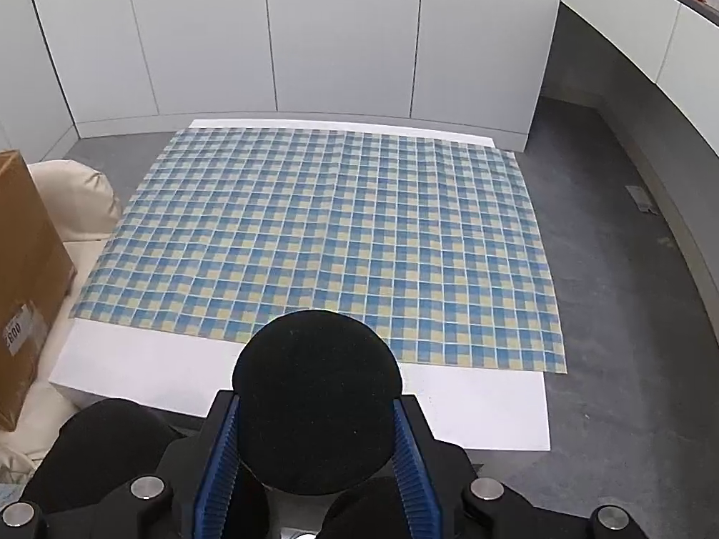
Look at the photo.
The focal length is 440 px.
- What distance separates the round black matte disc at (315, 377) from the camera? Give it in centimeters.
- 12 centimeters.
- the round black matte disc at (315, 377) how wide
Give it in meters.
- 0.04 meters.
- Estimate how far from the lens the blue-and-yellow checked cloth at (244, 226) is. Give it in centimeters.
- 57 centimeters.
